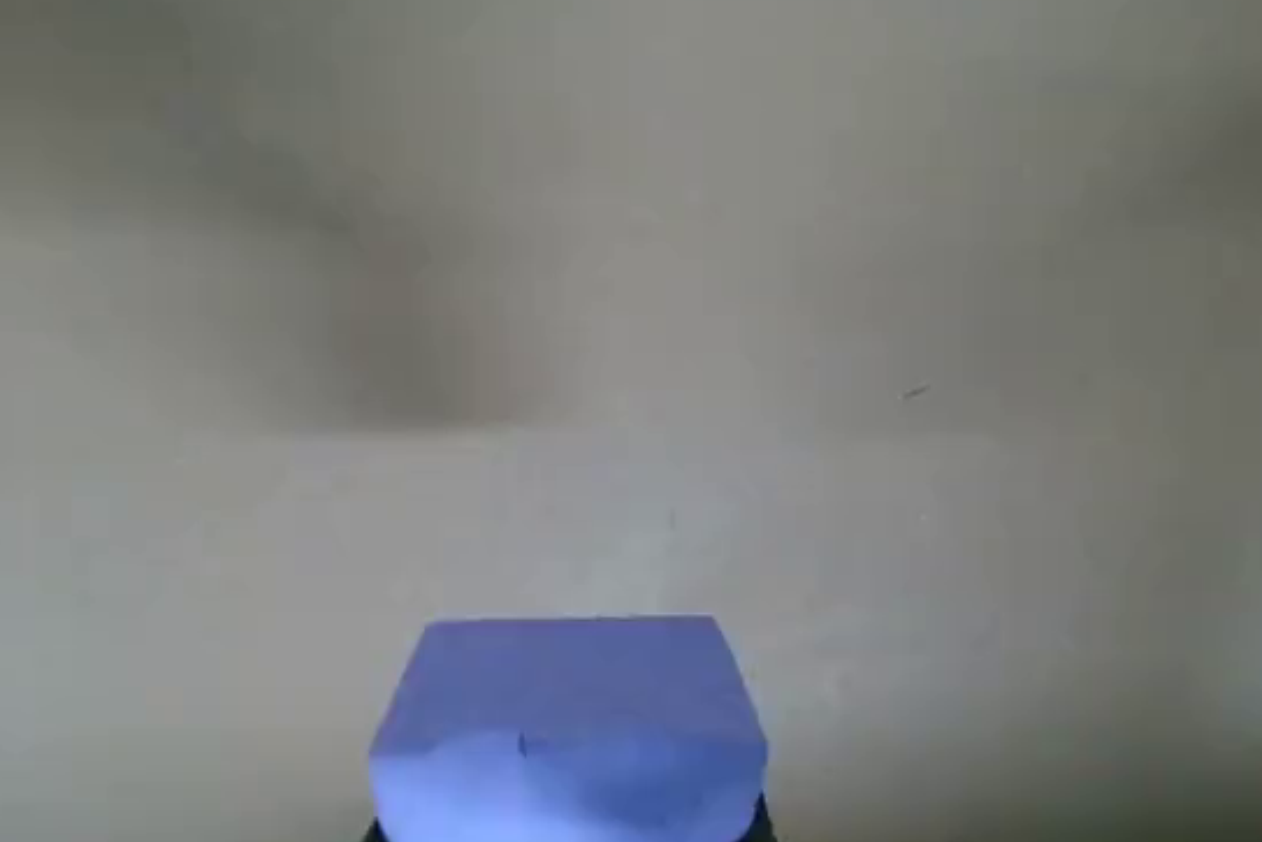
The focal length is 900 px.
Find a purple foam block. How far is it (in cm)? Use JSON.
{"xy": [569, 766], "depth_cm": 12.9}
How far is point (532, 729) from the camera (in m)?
0.132
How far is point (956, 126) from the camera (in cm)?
31.5
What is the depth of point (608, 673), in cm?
15.0
